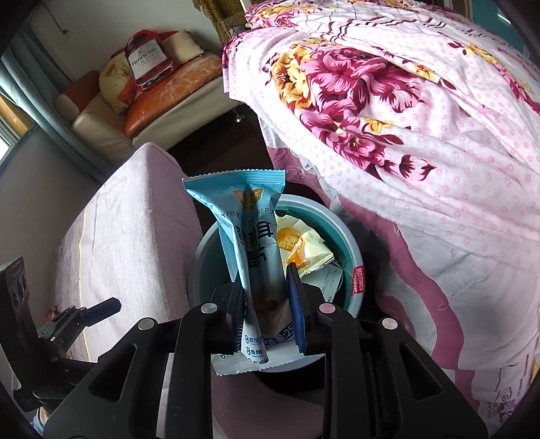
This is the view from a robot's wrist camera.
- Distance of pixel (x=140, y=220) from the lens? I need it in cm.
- Around 28.8cm.
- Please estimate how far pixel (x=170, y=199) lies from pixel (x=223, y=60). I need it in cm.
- Around 49.2cm.
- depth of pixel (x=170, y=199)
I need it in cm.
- Around 37.1cm.
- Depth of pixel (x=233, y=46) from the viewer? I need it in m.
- Around 0.422m.
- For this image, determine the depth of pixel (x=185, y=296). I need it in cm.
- Around 25.0cm.
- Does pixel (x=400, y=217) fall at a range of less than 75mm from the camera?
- Nope.
